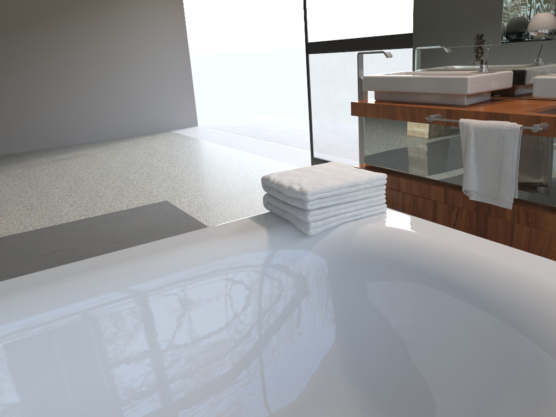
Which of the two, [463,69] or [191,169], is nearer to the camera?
[463,69]

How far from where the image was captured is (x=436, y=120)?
2404 mm

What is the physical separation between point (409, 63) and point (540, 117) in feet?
11.8

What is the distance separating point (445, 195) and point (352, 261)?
123 centimetres

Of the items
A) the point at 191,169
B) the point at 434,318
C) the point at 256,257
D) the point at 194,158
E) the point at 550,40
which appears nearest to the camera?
the point at 434,318

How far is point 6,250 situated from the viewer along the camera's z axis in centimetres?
291

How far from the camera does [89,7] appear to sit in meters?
6.40

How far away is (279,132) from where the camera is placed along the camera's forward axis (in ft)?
21.1

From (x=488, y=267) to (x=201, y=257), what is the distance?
0.76 metres

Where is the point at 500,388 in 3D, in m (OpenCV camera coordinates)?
(0.49, 0.40, 1.05)

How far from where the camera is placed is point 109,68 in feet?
22.0

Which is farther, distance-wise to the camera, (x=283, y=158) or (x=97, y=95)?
(x=97, y=95)

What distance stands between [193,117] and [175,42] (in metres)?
1.13

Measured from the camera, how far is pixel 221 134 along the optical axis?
6572 millimetres

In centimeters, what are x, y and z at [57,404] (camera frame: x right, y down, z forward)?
(-53, 48, 115)

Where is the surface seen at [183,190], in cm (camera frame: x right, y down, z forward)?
(-77, -10, 393)

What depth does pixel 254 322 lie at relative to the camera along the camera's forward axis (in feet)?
4.64

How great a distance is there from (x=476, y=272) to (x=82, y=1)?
6.64 m

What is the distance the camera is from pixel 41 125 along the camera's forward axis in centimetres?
641

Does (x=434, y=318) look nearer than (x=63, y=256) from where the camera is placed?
Yes

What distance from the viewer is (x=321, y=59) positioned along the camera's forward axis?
21.7 ft

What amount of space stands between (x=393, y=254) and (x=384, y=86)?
1622 mm

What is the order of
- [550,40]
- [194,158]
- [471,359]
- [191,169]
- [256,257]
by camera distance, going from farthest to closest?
[194,158]
[191,169]
[550,40]
[256,257]
[471,359]
